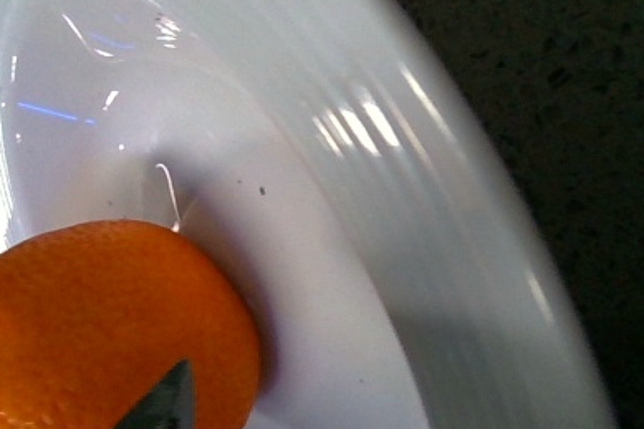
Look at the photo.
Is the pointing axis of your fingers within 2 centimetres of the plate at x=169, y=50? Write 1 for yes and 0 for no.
0
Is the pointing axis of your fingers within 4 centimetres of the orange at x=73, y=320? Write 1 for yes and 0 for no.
0
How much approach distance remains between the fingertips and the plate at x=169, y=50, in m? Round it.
Approximately 0.05 metres.
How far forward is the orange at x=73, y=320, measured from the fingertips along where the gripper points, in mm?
Approx. 29 millimetres.
